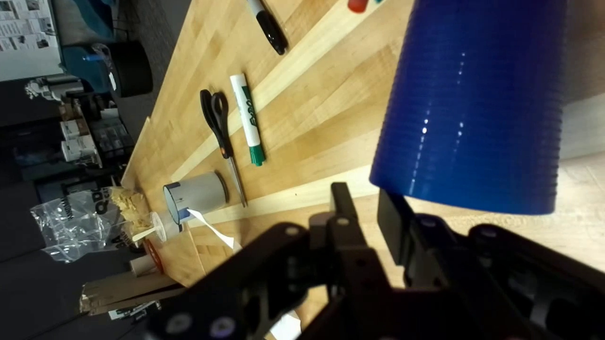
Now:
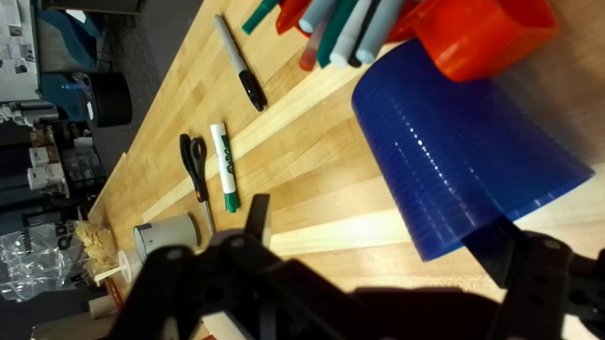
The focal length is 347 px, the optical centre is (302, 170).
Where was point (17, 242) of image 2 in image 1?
[58, 209]
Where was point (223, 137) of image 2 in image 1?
[244, 88]
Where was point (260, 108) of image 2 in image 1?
[281, 52]
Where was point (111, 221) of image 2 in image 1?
[143, 185]
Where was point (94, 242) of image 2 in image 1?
[129, 205]
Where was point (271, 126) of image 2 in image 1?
[293, 70]
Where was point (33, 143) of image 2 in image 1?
[63, 117]
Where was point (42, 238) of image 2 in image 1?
[80, 204]
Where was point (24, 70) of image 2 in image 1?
[46, 44]
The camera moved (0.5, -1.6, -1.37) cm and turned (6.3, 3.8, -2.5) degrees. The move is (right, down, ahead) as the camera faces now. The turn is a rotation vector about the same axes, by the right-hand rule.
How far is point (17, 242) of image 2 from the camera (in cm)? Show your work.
Same point in image 1: (58, 209)
Lens distortion: small
Without the rotation = (58, 209) rotated by (-6.3, -3.8, 2.5) degrees = (15, 239)
Disparity in y = 239 - 242 = -3 px, too small to triangulate
Depth by eye: about 137.7 cm
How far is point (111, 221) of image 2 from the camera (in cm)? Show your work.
Same point in image 1: (143, 185)
Lens distortion: small
Without the rotation = (143, 185) rotated by (-6.3, -3.8, 2.5) degrees = (111, 217)
Disparity in y = 217 - 221 = -4 px, too small to triangulate
Depth by eye: about 143.8 cm
